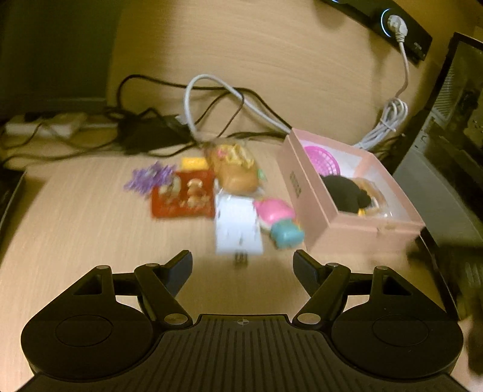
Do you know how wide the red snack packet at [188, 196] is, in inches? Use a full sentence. The span of the red snack packet at [188, 196] from edge to edge is 2.7 in.
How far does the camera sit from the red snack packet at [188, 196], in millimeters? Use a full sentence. The distance from the camera to the red snack packet at [188, 196] is 247 mm.
